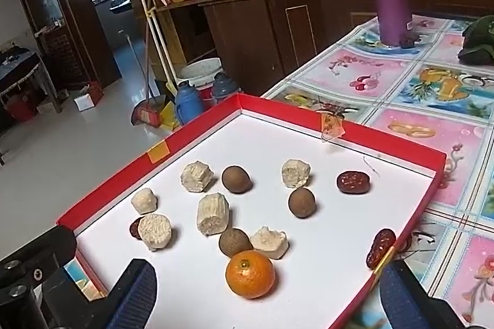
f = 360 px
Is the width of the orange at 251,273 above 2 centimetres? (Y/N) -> Y.
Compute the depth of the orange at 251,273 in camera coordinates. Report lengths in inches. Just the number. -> 8.6
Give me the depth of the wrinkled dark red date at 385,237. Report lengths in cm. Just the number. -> 23.3
